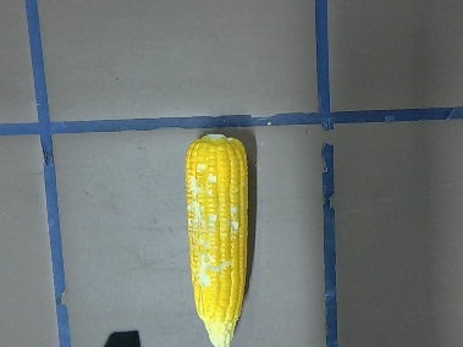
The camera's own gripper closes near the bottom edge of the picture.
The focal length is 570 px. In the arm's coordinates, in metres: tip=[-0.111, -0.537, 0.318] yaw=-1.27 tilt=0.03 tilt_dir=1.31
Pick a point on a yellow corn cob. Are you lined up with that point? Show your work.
Yellow corn cob: pixel (218, 174)
Spot straight below the gripper: (292, 168)
Offset right in the picture ≈ -0.057 m
Offset up in the picture ≈ 0.005 m
Picture right, in the arm's axes = (cos(yaw), sin(yaw)) = (cos(-1.27), sin(-1.27)) = (0.296, -0.955)
Picture up, in the arm's axes = (-sin(yaw), cos(yaw)) = (0.955, 0.296)
Move = offset right × picture right + offset up × picture up = -0.057 × (0.296, -0.955) + 0.005 × (0.955, 0.296) = (-0.012, 0.056) m
Goal = tip + move = (-0.111, -0.537) + (-0.012, 0.056) = (-0.123, -0.481) m
Length of the move = √((-0.012)² + 0.056²) = 0.057 m
Lined up (within 0.02 m)? 0.057 ≥ 0.02, so no
